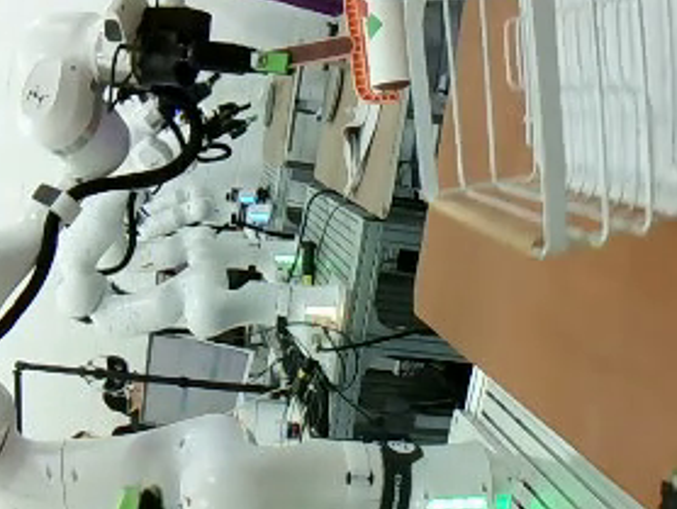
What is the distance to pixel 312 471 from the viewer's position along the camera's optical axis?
42.72 inches

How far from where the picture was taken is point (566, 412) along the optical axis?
815mm

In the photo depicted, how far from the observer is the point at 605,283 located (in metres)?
0.772

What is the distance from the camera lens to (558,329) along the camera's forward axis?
861mm

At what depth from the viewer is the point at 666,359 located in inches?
25.60

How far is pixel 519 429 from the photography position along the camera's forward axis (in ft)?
3.576

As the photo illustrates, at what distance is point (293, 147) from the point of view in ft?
11.408

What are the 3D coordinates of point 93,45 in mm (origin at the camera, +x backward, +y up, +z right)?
(-1029, 254, -301)

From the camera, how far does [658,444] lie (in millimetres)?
643

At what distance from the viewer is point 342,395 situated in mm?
2533

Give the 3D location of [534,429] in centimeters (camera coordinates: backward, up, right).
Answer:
(-104.9, -21.6, 23.9)

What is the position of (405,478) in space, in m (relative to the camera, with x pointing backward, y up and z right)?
(-1.116, -0.290, 0.084)

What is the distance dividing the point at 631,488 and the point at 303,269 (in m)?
2.408
